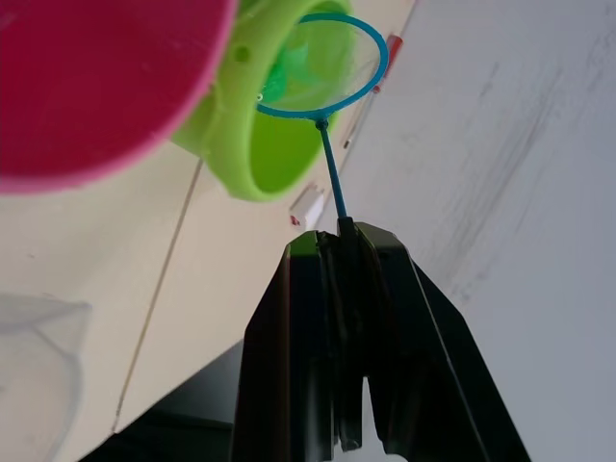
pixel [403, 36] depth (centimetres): 60
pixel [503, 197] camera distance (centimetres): 58
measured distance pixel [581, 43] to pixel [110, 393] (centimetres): 71
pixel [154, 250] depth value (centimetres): 28
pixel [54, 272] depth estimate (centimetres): 21
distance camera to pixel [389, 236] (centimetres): 8
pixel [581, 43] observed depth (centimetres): 52
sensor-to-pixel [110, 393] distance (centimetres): 31
